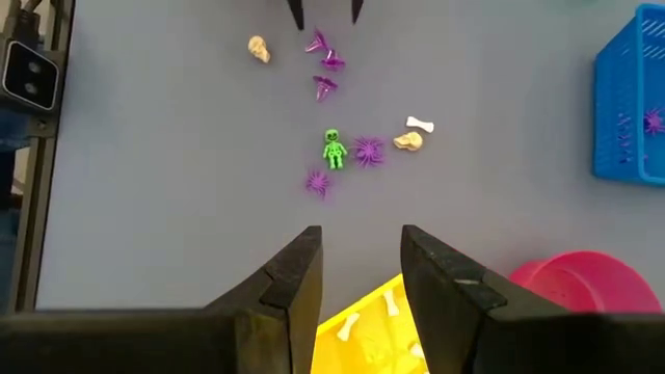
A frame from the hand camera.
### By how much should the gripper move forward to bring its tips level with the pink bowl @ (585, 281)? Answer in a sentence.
Moving straight along its axis, the tool tip reaches the level of the pink bowl after 15.2 cm.

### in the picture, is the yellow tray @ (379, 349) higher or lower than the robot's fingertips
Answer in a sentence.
The yellow tray @ (379, 349) is lower in the picture.

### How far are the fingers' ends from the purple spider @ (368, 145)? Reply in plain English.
Straight-line range from the fingertips to the purple spider @ (368, 145): 19.9 cm.

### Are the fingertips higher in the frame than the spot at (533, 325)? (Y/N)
Y.

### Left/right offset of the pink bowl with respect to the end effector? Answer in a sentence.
In the left-right direction, the pink bowl is displaced from the claw by 20.9 cm right.

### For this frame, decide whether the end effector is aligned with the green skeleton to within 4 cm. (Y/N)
Y

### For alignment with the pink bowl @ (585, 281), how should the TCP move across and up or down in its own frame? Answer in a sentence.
Aligning the claw with the pink bowl @ (585, 281) in the gripper's own frame takes 20.9 cm right and 12.6 cm down.

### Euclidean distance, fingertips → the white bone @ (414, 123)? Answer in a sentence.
The gap between the jaw tips and the white bone @ (414, 123) is about 22.3 cm.

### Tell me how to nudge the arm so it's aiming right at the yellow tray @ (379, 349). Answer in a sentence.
Lining up the fingers on the yellow tray means moving them 2.7 cm right and 17.0 cm down.

